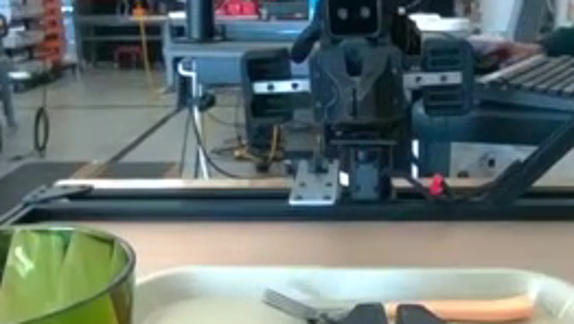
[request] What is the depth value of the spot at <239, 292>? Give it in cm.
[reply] 65.2
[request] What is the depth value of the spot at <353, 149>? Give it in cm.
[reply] 81.7
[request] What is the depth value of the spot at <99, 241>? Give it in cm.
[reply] 27.5
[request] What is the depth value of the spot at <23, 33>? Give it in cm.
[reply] 577.4
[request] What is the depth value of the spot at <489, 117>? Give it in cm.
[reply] 130.9
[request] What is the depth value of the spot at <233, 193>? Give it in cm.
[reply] 98.3
